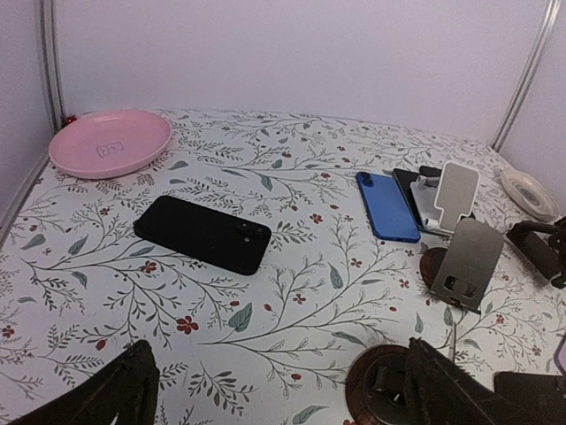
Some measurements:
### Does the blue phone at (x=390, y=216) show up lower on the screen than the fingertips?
no

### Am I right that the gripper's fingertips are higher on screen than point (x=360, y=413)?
yes

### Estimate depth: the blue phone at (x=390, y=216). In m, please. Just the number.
0.400

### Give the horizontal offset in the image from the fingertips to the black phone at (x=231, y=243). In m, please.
left by 0.053

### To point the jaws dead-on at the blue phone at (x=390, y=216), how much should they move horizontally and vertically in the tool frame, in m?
right by 0.152, then down by 0.095

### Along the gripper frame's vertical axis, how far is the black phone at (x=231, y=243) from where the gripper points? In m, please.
down by 0.082

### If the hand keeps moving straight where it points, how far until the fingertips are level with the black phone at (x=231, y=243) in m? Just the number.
0.208

